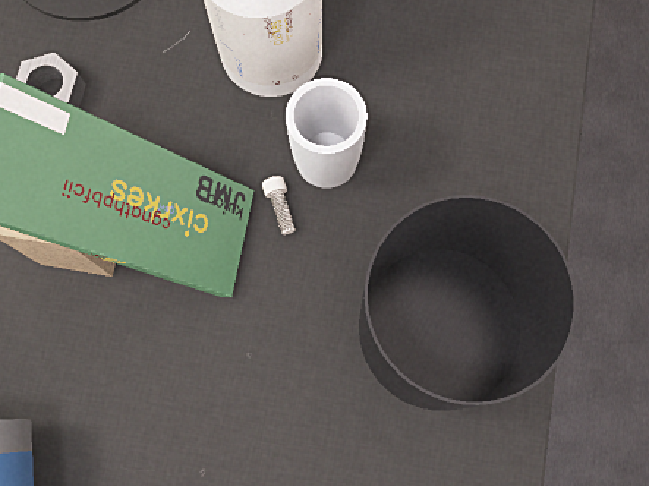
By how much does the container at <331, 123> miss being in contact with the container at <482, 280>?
approx. 5.0 centimetres
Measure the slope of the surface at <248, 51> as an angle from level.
approx. 90°
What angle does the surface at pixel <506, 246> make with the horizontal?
approx. 89°
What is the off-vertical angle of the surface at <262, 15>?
approx. 0°
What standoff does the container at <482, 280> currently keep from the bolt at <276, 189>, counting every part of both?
approx. 5.1 centimetres
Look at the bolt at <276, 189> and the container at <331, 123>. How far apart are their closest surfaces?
approx. 1.0 centimetres
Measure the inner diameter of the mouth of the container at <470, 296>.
approx. 8.6 centimetres
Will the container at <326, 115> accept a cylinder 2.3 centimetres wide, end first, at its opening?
yes
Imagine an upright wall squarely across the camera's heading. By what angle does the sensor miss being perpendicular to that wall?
approx. 14°
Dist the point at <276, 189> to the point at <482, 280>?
approx. 12.2 centimetres
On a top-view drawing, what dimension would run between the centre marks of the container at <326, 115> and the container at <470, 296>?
approx. 11.4 centimetres
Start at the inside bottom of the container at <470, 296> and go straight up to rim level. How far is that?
approx. 9.2 centimetres
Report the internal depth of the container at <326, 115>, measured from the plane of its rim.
approx. 5.8 centimetres
